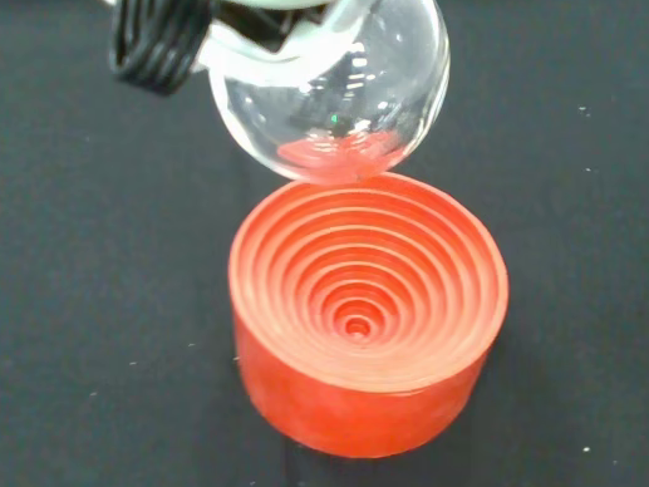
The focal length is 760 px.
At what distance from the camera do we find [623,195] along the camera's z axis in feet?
1.21

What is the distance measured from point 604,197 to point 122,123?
233 mm

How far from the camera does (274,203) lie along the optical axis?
11.01 inches

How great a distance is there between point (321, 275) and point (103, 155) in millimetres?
134

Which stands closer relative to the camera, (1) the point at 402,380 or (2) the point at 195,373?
(1) the point at 402,380

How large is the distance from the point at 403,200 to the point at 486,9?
0.701ft

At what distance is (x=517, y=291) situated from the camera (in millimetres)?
326

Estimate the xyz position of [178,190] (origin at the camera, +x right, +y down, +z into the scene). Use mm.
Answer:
(-66, -24, 348)

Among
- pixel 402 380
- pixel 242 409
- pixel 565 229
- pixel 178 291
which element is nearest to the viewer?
pixel 402 380

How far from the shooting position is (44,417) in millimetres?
276

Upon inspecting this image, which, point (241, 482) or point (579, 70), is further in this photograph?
point (579, 70)

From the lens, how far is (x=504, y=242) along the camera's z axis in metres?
0.34

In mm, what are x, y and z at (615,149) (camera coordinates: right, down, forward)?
(146, -47, 386)

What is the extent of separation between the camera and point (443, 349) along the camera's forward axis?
0.26 meters

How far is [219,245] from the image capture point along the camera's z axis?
1.083ft

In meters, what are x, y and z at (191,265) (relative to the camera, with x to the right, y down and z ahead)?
(-0.056, 0.009, 0.322)

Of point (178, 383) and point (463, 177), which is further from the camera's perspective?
point (463, 177)

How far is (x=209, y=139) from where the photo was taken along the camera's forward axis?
1.211 ft

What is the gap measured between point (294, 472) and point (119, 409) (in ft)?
0.22

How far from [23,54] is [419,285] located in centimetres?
24.5

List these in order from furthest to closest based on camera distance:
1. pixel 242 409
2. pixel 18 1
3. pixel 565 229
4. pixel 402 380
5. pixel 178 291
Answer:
pixel 18 1 > pixel 565 229 > pixel 178 291 > pixel 242 409 > pixel 402 380

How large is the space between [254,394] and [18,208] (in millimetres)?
139

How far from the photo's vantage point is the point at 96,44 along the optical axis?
40.6 cm
